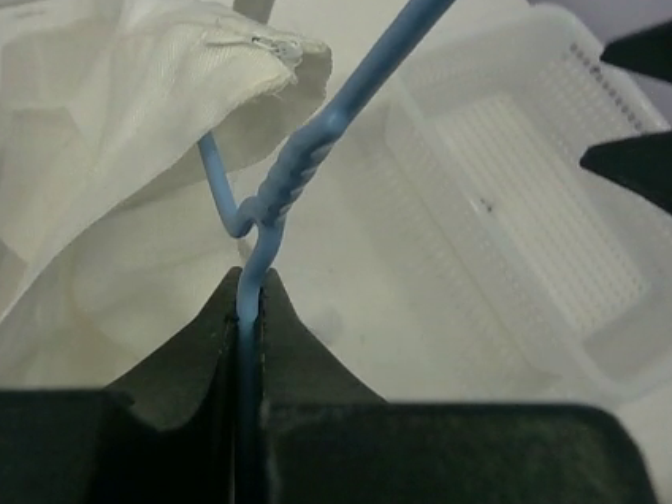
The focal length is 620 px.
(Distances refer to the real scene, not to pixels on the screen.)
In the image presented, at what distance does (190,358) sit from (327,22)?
646mm

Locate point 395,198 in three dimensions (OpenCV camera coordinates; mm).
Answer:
(58, -53, 614)

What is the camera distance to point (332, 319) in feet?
1.76

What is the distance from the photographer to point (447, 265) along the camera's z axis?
0.61 metres

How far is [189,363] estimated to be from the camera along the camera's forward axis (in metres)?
0.09

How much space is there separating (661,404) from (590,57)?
0.35 metres

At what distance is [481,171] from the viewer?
0.66 meters

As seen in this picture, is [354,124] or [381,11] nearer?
[354,124]

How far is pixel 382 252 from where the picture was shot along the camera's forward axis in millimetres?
587

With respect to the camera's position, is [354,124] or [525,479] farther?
[354,124]

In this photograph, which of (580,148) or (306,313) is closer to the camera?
(306,313)

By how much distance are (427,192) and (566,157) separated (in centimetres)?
21.1

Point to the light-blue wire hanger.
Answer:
(313, 146)

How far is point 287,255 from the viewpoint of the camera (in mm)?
549

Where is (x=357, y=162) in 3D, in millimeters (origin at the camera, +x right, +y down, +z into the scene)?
(21, -90, 616)

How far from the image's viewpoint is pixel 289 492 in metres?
0.03

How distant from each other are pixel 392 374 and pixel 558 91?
0.37m

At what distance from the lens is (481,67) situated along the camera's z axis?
0.65m
